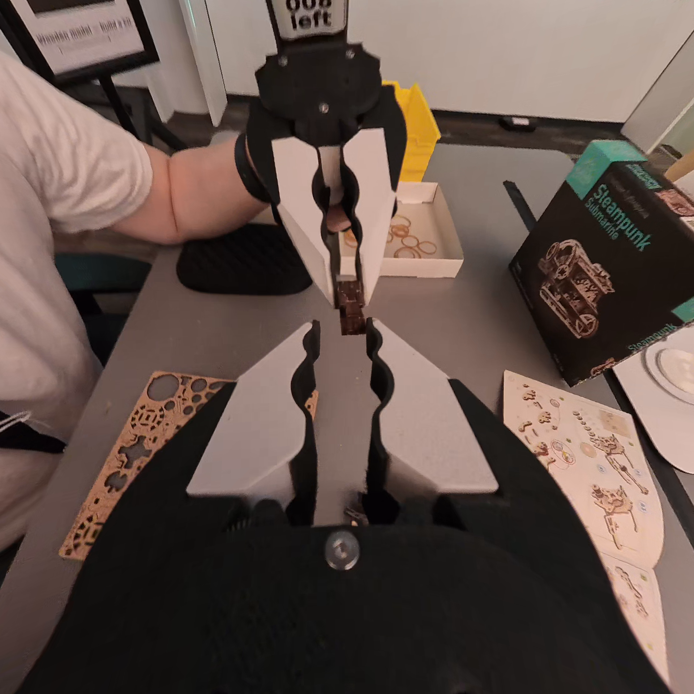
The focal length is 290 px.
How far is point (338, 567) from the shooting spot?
50 millimetres

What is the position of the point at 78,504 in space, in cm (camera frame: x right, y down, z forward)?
(-23.1, 13.5, 25.0)

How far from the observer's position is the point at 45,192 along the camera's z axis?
268 millimetres

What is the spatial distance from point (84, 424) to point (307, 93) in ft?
1.127

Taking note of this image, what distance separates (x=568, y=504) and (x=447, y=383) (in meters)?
0.041

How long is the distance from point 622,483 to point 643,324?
0.149m

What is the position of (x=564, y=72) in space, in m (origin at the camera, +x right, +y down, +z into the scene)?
(1.676, -2.113, 2.244)

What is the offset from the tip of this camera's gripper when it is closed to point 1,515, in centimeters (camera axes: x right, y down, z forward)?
(-32.7, 17.4, 12.4)

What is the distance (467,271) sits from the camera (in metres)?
0.433

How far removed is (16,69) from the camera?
0.234 meters

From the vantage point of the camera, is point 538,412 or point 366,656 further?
point 538,412

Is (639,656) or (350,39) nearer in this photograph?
(639,656)

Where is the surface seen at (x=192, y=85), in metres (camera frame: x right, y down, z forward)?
(-1.107, -1.872, 2.087)

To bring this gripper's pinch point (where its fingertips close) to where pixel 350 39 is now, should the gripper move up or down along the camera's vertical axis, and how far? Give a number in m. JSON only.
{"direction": "up", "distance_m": 2.166}

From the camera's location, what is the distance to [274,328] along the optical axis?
14.15 inches

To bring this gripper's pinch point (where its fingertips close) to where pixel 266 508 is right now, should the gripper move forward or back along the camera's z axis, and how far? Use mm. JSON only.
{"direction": "back", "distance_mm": 94}

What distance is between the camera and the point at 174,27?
185.3 centimetres

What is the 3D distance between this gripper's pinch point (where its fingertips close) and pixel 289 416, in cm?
8.0

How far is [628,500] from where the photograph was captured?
0.871 ft

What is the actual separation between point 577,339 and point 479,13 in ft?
9.438

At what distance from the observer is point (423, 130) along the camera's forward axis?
0.484m

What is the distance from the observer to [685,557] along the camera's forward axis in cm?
26.0

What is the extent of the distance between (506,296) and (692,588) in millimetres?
329

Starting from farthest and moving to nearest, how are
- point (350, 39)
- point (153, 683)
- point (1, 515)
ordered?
point (350, 39) > point (1, 515) > point (153, 683)

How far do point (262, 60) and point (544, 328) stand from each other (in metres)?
2.855

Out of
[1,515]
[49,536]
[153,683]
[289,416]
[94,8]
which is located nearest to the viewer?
[153,683]

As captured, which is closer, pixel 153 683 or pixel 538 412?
pixel 153 683
